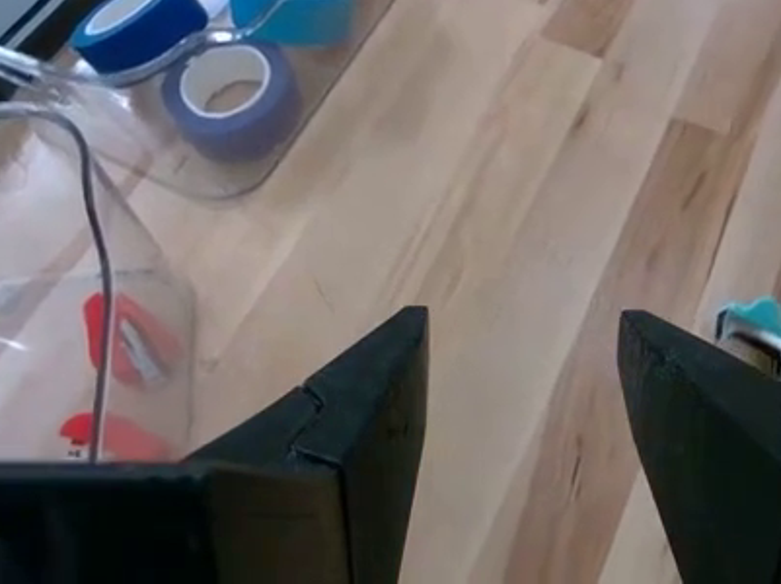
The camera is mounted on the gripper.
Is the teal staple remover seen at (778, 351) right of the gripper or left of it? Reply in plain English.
Right.

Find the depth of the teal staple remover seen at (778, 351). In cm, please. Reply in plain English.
Looks like 25.5 cm.

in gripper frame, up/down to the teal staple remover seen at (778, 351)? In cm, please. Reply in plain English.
7.4 cm down in the wrist view.

